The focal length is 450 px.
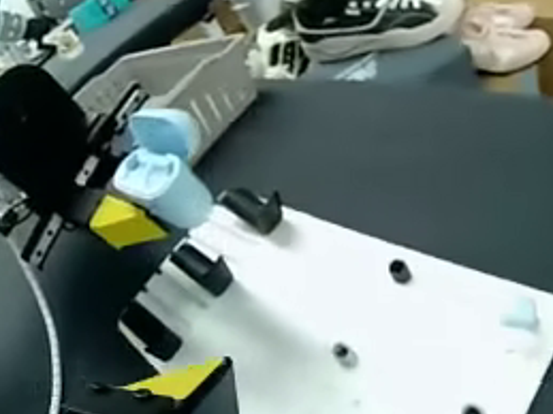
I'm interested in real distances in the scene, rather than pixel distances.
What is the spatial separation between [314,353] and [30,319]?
0.37 metres

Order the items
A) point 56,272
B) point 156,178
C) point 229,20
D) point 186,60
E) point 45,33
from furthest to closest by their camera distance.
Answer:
point 229,20
point 45,33
point 186,60
point 56,272
point 156,178

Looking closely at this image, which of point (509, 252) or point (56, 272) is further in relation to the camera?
point (56, 272)

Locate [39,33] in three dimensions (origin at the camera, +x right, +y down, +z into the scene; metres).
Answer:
(-0.901, -0.597, 1.393)

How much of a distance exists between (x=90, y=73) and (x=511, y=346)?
136.9 cm

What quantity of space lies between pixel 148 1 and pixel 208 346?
1.82m

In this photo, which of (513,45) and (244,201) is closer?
(244,201)

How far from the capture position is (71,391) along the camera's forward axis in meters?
0.34

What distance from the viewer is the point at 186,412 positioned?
8.4cm

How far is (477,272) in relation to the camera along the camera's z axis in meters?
0.24

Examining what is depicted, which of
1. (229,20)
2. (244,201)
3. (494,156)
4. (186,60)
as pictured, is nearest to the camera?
(494,156)

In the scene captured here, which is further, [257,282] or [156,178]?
[257,282]

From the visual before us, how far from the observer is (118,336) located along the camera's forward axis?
1.183ft

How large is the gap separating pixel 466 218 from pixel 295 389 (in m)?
0.15

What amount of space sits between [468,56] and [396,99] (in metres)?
0.35

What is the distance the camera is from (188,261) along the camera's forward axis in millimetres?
304

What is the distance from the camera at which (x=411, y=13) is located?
0.67 meters

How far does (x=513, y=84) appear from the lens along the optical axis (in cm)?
76.9

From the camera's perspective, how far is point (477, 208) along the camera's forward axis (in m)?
0.28

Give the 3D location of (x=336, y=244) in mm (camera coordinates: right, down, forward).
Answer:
(40, 25, 304)

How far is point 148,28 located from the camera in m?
1.33

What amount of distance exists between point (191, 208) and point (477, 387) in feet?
0.53

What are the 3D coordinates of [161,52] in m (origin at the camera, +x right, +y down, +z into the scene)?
(-0.179, -0.221, 0.624)
